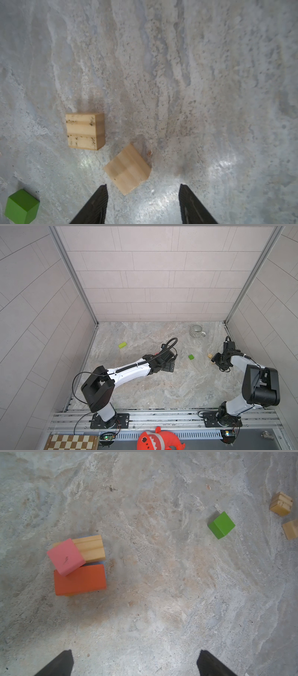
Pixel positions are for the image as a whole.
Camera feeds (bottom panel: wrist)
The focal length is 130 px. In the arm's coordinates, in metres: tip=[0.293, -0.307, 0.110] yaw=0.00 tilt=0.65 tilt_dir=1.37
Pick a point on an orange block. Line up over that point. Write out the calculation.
Orange block: at (83, 581)
Spot straight below the gripper: (123, 630)
Gap right in the image ≈ -0.053 m
Gap up in the image ≈ 0.061 m
Image right, in the arm's axes = (cos(yaw), sin(yaw)) = (cos(0.00), sin(0.00)) = (1.000, 0.000)
Image up, in the arm's axes = (-sin(yaw), cos(yaw)) = (0.000, 1.000)
Move = gap right × image right + gap up × image up = -0.053 × (1.000, 0.000) + 0.061 × (0.000, 1.000) = (-0.053, 0.061) m
Target = tip + move = (0.293, -0.307) + (-0.053, 0.061) = (0.240, -0.246) m
Length of the move = √((-0.053)² + 0.061²) = 0.081 m
Already lined up (within 0.02 m)? 0.081 ≥ 0.02, so no
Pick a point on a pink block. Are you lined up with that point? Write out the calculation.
Pink block: at (65, 557)
Spot straight below the gripper: (123, 630)
Gap right in the image ≈ -0.071 m
Gap up in the image ≈ 0.084 m
Image right, in the arm's axes = (cos(yaw), sin(yaw)) = (cos(0.00), sin(0.00)) = (1.000, 0.000)
Image up, in the arm's axes = (-sin(yaw), cos(yaw)) = (0.000, 1.000)
Move = gap right × image right + gap up × image up = -0.071 × (1.000, 0.000) + 0.084 × (0.000, 1.000) = (-0.071, 0.084) m
Target = tip + move = (0.293, -0.307) + (-0.071, 0.084) = (0.222, -0.223) m
Length of the move = √((-0.071)² + 0.084²) = 0.110 m
Lined up (within 0.02 m)? 0.110 ≥ 0.02, so no
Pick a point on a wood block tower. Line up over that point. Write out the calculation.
Wood block tower: at (78, 568)
Spot straight below the gripper: (123, 630)
Gap right in the image ≈ -0.059 m
Gap up in the image ≈ 0.075 m
Image right, in the arm's axes = (cos(yaw), sin(yaw)) = (cos(0.00), sin(0.00)) = (1.000, 0.000)
Image up, in the arm's axes = (-sin(yaw), cos(yaw)) = (0.000, 1.000)
Move = gap right × image right + gap up × image up = -0.059 × (1.000, 0.000) + 0.075 × (0.000, 1.000) = (-0.059, 0.075) m
Target = tip + move = (0.293, -0.307) + (-0.059, 0.075) = (0.234, -0.232) m
Length of the move = √((-0.059)² + 0.075²) = 0.095 m
Already lined up (within 0.02 m)? 0.095 ≥ 0.02, so no
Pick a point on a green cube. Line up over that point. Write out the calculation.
Green cube: at (221, 524)
Spot straight below the gripper: (123, 630)
Gap right in the image ≈ 0.159 m
Gap up in the image ≈ 0.156 m
Image right, in the arm's axes = (cos(yaw), sin(yaw)) = (cos(0.00), sin(0.00)) = (1.000, 0.000)
Image up, in the arm's axes = (-sin(yaw), cos(yaw)) = (0.000, 1.000)
Move = gap right × image right + gap up × image up = 0.159 × (1.000, 0.000) + 0.156 × (0.000, 1.000) = (0.159, 0.156) m
Target = tip + move = (0.293, -0.307) + (0.159, 0.156) = (0.452, -0.151) m
Length of the move = √(0.159² + 0.156²) = 0.223 m
Already lined up (within 0.02 m)? 0.223 ≥ 0.02, so no
